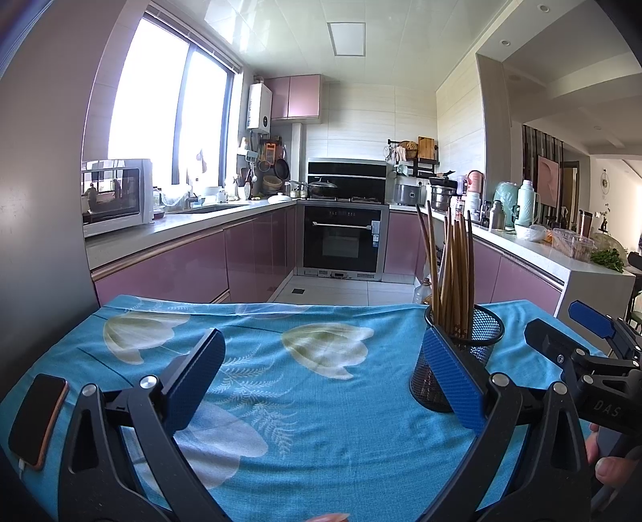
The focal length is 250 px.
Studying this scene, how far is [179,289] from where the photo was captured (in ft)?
2.574

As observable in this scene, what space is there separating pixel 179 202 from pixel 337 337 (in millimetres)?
1416

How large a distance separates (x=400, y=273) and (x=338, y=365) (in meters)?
2.297

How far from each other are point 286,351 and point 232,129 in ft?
7.912

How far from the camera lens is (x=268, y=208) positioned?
1632 mm

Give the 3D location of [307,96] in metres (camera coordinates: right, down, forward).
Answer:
(-0.178, -1.825, 2.338)

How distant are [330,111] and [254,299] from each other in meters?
2.348

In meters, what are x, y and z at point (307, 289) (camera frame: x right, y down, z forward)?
(-0.151, 0.279, 2.276)

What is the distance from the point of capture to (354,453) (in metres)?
0.167

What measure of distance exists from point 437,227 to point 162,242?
1.904m

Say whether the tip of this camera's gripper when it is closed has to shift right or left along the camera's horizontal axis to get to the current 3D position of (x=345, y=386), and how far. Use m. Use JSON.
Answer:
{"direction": "right", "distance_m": 0.025}

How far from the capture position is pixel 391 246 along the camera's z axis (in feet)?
7.831

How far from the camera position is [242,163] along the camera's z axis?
87.25 inches

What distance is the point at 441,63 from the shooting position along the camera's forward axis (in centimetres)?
161.8

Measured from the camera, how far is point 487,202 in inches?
58.94

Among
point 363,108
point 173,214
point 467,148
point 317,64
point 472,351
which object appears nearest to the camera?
point 472,351

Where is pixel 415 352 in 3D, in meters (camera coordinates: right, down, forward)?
(0.130, 0.131, 0.315)

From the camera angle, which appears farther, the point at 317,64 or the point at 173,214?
the point at 317,64

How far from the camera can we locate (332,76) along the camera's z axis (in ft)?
7.510

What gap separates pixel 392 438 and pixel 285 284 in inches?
86.17

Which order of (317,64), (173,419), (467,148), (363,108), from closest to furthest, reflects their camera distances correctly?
(173,419)
(467,148)
(317,64)
(363,108)

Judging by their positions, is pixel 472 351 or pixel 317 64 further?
pixel 317 64

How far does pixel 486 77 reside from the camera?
122.1 cm

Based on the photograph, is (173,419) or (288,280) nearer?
(173,419)

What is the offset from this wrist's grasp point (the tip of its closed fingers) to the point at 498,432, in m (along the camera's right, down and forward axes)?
(0.046, 0.011, -0.090)

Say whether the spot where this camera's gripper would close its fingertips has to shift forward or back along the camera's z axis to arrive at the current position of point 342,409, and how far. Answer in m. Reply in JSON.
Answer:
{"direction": "forward", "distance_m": 0.090}

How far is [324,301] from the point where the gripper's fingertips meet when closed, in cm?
194.7
